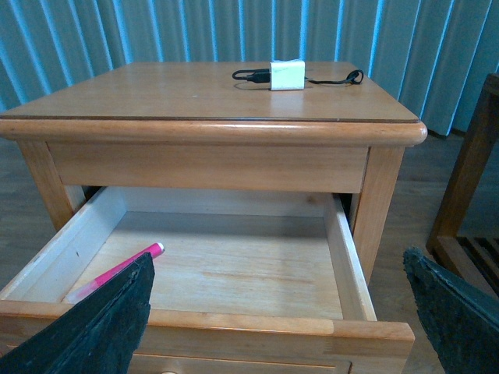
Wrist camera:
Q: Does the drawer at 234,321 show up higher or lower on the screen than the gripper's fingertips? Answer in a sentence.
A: In the photo, the drawer at 234,321 appears lower than the gripper's fingertips.
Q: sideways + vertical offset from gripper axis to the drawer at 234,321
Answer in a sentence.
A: Aligning the claw with the drawer at 234,321 in the gripper's own frame takes 0.8 inches to the left and 5.1 inches down.
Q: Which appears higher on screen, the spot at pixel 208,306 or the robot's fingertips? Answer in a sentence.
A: In the image, the robot's fingertips appear higher than the spot at pixel 208,306.
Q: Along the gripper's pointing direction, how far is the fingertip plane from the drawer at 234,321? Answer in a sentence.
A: Projected onto the approach axis, the distance from the fingertips to the drawer at 234,321 comes to 2.9 inches.
